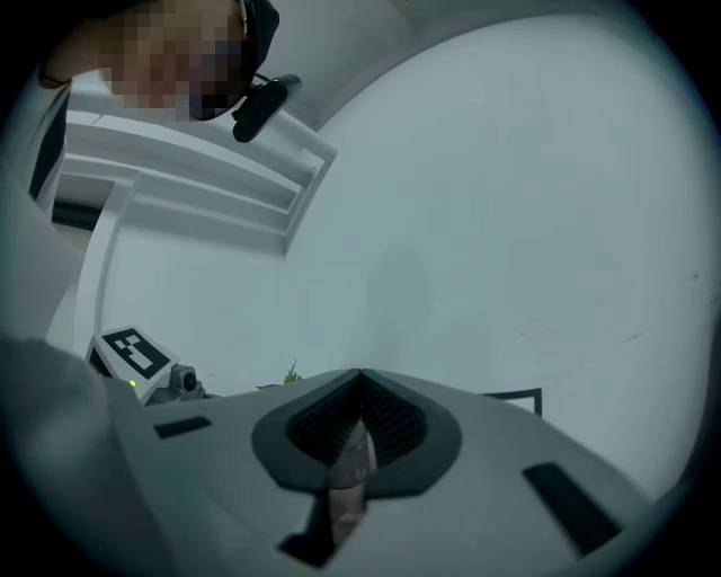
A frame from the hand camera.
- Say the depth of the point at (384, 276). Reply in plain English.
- Somewhere near 48.0 cm.
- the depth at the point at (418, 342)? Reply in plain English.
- Its depth is about 38.6 cm.
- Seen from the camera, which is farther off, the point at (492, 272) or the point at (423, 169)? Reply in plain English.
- The point at (423, 169) is the farther one.
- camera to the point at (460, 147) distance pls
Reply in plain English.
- Looks like 34.8 cm.
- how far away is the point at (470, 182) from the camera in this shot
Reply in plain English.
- Close to 33.3 cm.
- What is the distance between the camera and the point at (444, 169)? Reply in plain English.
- Maybe 38.0 cm.
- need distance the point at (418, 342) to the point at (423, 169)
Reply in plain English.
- 48.4 cm
